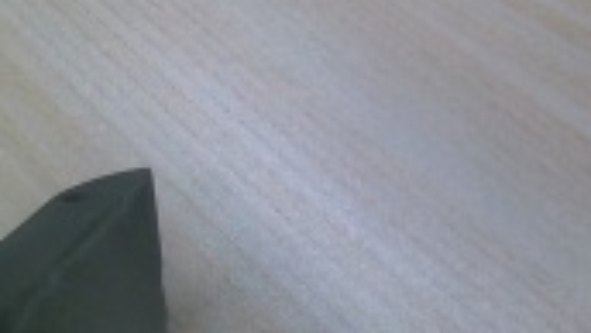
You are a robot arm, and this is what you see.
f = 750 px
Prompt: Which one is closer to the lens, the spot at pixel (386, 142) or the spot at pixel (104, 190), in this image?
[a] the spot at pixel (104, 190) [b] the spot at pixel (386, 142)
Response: a

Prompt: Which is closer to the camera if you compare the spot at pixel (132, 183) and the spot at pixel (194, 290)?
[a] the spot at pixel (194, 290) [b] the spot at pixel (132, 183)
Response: b

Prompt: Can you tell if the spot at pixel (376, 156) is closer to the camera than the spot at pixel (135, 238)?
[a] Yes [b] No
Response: b

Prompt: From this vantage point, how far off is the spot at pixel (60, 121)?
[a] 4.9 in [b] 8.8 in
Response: a

